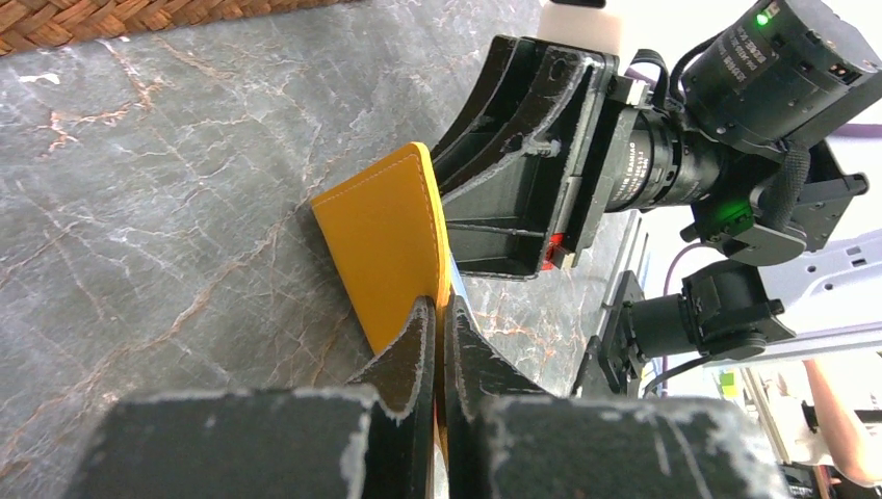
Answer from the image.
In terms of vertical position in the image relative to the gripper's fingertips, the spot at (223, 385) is further down.
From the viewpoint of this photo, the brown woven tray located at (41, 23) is 12.7 cm away.
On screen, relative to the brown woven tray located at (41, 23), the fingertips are lower.
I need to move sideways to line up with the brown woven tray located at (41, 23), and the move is 11.3 cm to the left.
